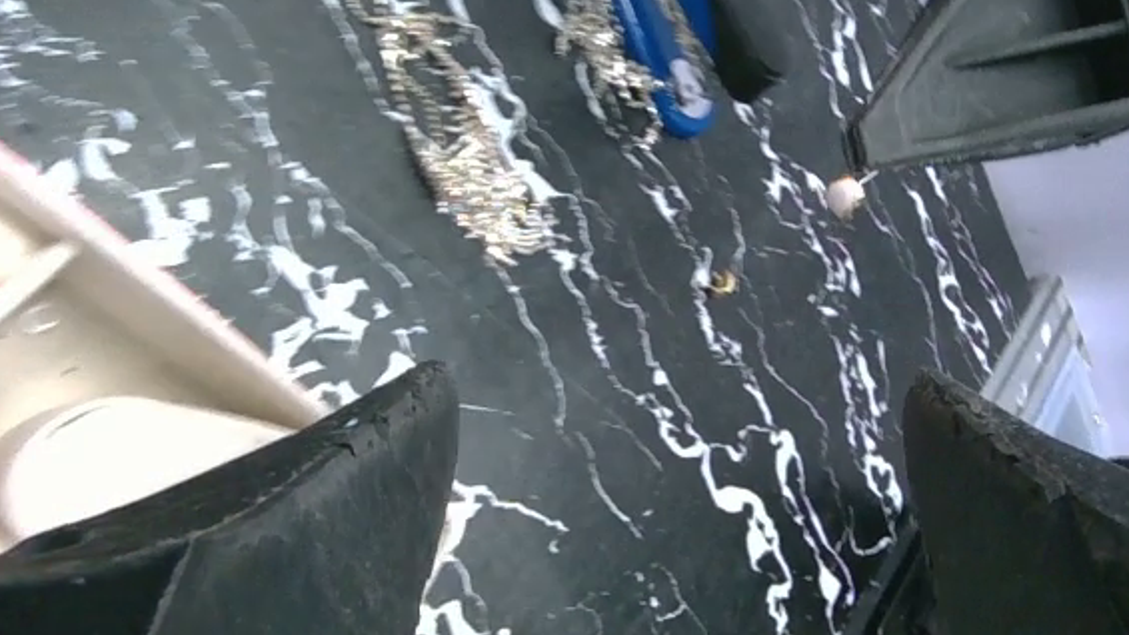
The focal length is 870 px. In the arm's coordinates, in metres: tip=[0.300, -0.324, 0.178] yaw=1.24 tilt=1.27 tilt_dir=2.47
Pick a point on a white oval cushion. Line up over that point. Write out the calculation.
White oval cushion: pixel (110, 450)
Going straight down, the gripper lands at: (276, 430)
Offset right in the image ~ -0.063 m
Offset up in the image ~ -0.011 m
Image right, in the arm's axes = (cos(yaw), sin(yaw)) = (cos(1.24), sin(1.24)) = (0.325, 0.946)
Image up, in the arm's axes = (-sin(yaw), cos(yaw)) = (-0.946, 0.325)
Move = offset right * image right + offset up * image up = -0.063 * (0.325, 0.946) + (-0.011) * (-0.946, 0.325) = (-0.010, -0.063) m
Target = tip + move = (0.300, -0.324) + (-0.010, -0.063) = (0.290, -0.387) m
Length of the move = sqrt((-0.010)**2 + (-0.063)**2) = 0.064 m
Lined up before the move (within 0.02 m)? 0.064 >= 0.02, so no
